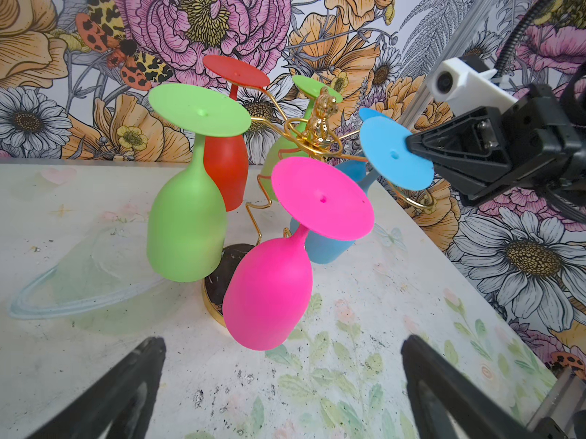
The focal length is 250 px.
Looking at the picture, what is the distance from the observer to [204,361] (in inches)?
13.79

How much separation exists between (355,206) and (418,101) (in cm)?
85.9

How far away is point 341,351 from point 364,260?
232 millimetres

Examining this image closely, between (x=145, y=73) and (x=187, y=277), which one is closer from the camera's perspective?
(x=187, y=277)

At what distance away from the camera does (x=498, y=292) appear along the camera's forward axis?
2.407 ft

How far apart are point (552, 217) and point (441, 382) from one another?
0.81 metres

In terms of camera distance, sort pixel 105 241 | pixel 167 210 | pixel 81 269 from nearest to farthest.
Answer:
pixel 167 210 → pixel 81 269 → pixel 105 241

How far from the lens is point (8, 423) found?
24.8 centimetres

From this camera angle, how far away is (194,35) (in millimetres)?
462

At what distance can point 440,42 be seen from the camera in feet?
2.43

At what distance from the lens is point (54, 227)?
0.39 m

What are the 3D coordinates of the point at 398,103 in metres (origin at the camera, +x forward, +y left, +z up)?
(0.840, -0.356, 0.368)

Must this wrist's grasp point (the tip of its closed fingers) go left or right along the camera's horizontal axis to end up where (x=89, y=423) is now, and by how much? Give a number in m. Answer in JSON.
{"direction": "left", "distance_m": 0.044}

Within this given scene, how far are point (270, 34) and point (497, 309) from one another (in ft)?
2.98

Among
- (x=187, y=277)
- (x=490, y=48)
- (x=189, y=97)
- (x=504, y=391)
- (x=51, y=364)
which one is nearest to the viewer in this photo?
(x=189, y=97)

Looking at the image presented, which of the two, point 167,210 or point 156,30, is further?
point 156,30

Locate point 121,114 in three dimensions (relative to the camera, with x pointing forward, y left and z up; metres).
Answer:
(0.500, 0.362, 0.207)

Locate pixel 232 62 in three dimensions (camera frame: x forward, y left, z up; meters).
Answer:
(0.290, 0.073, 0.177)

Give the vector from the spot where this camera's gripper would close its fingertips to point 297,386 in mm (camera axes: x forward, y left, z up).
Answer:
(280, -11, -183)

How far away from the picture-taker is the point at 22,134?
0.45 m

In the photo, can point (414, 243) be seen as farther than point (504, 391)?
Yes

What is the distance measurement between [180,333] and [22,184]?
1.258ft

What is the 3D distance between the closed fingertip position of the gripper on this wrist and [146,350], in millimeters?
47

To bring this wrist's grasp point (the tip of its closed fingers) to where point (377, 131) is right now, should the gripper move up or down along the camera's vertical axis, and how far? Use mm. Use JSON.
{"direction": "up", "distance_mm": 121}

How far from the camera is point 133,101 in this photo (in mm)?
493

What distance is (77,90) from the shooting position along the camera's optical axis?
44.0 centimetres

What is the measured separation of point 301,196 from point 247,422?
313 millimetres
